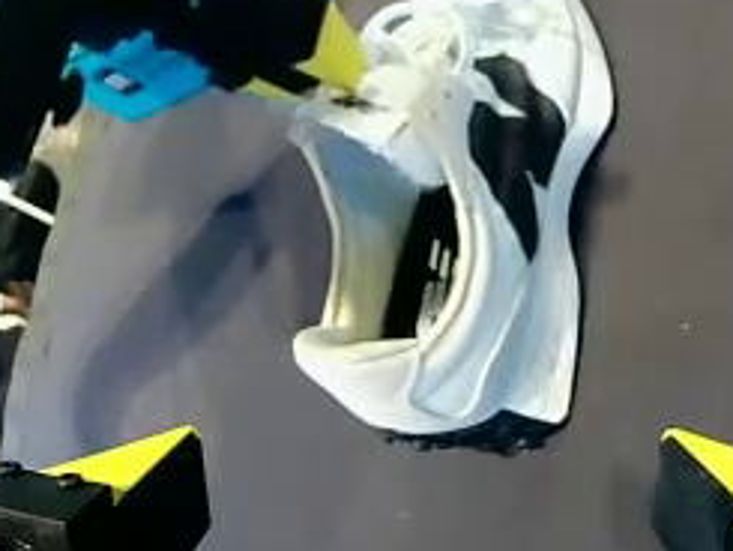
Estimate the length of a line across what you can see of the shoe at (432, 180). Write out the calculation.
Real size ≈ 12.4 cm
Edge pixels: (310, 163), (571, 201)
Size in pixels = √((571 - 310)² + (201 - 163)²) = 264 px
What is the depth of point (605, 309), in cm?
28.7
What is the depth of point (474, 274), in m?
0.242
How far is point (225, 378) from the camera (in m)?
0.443
